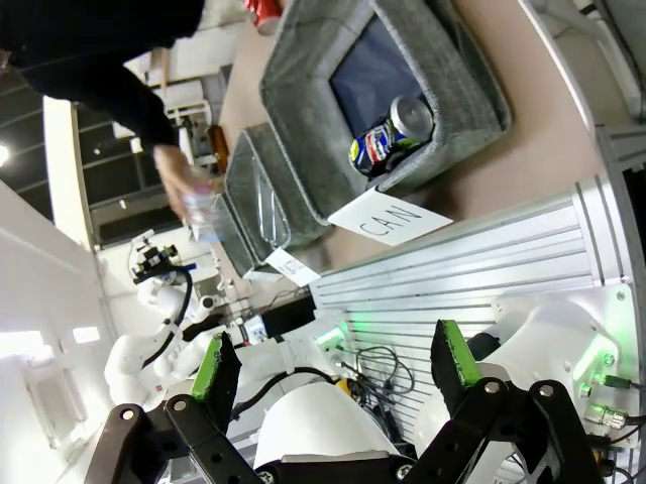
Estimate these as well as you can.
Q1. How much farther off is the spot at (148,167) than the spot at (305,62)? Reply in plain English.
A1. Depth difference is 5.52 metres.

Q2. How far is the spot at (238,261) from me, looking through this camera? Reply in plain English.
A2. 1.16 metres or so.

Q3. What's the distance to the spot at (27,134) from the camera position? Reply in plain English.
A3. Roughly 4.56 metres.

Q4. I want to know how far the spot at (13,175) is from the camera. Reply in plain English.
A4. Roughly 4.61 metres from the viewpoint.

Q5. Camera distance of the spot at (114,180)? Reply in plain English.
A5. About 5.74 metres from the camera.

